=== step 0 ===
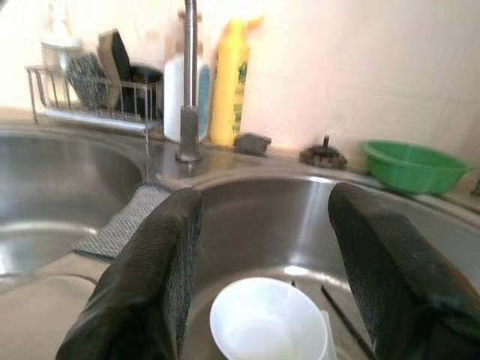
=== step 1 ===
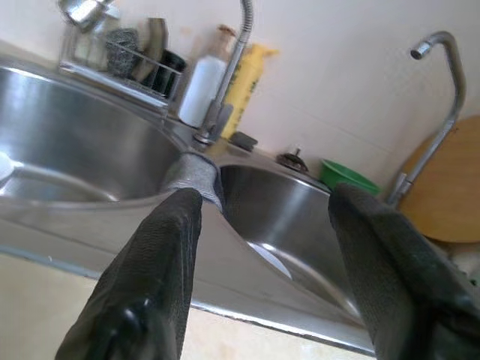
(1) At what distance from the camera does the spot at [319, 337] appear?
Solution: Approx. 19.4 centimetres.
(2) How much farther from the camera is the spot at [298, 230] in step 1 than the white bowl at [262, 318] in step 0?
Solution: 24.0 centimetres.
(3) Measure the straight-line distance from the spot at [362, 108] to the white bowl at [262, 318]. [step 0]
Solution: Approx. 35.1 centimetres.
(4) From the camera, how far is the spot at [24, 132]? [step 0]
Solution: Approx. 45.5 centimetres.
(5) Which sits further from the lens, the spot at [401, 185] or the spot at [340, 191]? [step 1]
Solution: The spot at [401, 185].
